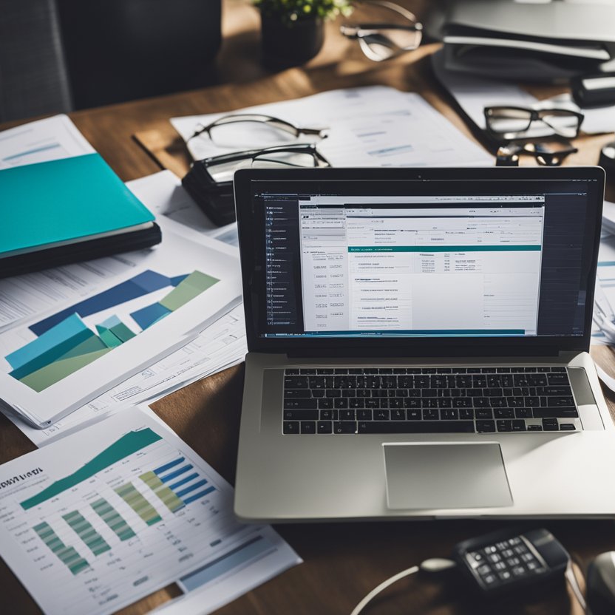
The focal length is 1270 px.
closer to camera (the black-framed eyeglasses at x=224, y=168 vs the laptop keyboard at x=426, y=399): laptop keyboard
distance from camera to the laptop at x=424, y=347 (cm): 110
